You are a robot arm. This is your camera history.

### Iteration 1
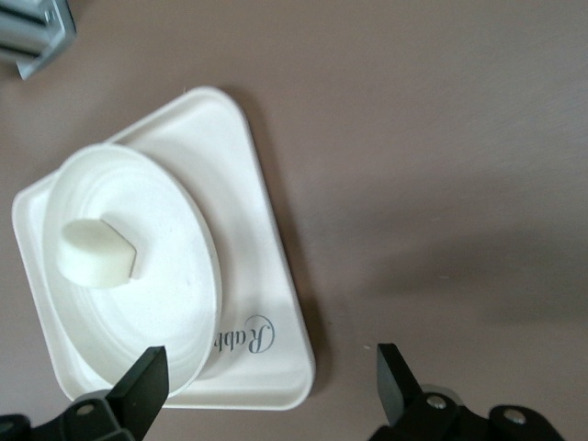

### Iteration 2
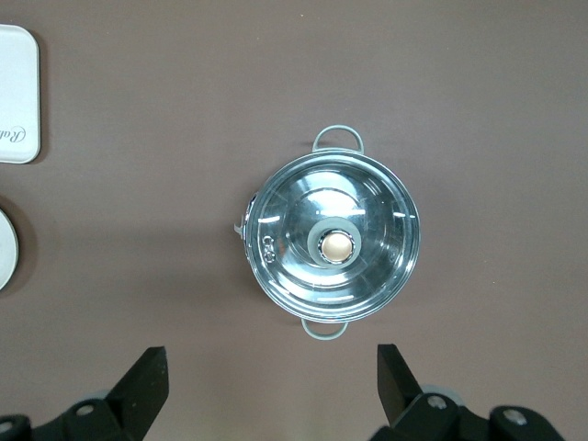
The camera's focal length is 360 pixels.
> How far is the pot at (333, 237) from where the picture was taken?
roughly 439 mm
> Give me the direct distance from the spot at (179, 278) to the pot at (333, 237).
roughly 329 mm
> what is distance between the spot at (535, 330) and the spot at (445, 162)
roughly 353 mm
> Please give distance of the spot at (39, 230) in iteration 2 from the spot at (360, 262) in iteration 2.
roughly 563 mm
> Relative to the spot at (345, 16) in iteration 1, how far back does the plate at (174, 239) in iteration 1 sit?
roughly 78 mm
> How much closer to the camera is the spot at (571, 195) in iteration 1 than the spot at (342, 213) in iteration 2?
421 mm
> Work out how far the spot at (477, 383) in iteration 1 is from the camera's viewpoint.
roughly 189 mm
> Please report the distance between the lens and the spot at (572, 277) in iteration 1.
roughly 163 mm
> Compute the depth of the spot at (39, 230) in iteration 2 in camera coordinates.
roughly 622 mm
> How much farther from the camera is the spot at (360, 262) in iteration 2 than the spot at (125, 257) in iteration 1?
292 mm
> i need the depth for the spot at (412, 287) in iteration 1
roughly 198 mm
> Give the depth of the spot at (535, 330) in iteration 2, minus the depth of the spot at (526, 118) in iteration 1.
481 mm
